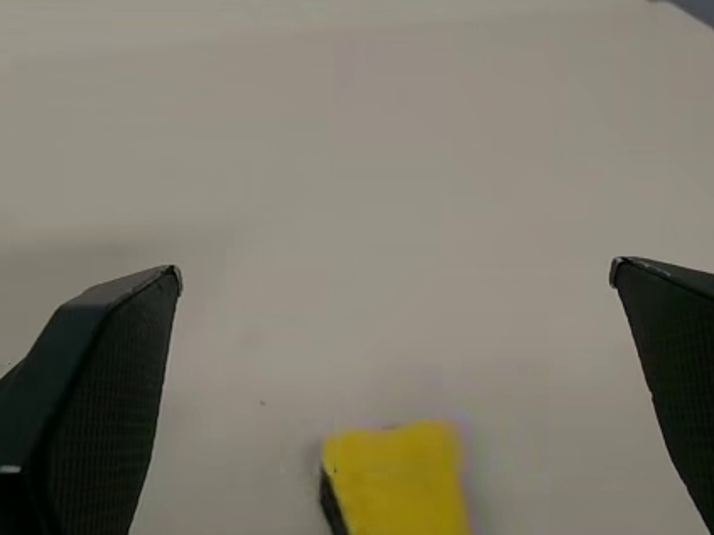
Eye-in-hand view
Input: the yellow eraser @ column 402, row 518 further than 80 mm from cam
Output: Yes
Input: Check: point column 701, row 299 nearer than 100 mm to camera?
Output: Yes
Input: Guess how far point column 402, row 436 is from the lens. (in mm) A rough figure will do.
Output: 181 mm
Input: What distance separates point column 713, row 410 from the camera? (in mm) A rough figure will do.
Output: 81 mm
